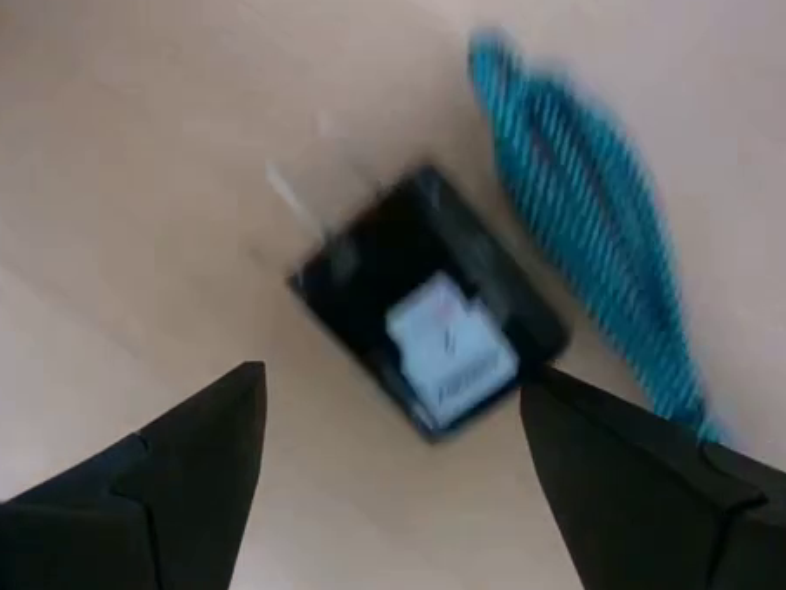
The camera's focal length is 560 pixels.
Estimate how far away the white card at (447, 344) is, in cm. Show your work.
Real size ≈ 1.9 cm
Opposite edges: (406, 374), (489, 315)
Size in the image = √((489 − 406)² + (374 − 315)²) = 102 px
Distance = focal length × real size ÷ size in the image = 560 × 1.9 ÷ 102 = 10.4 cm
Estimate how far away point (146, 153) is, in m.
0.114
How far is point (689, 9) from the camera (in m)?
0.099
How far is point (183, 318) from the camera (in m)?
0.122
